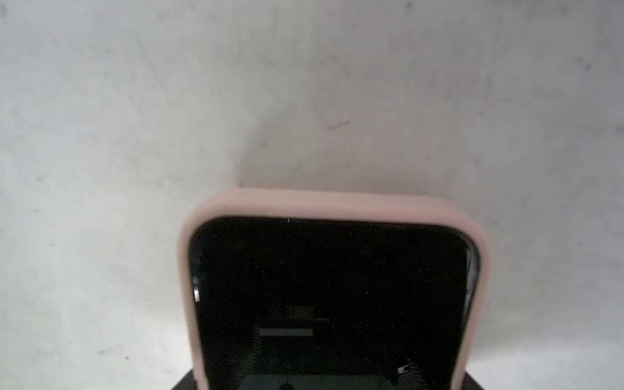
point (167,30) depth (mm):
76
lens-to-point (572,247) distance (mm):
76
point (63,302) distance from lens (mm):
102
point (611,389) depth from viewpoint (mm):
85
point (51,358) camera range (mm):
110
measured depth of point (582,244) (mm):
76
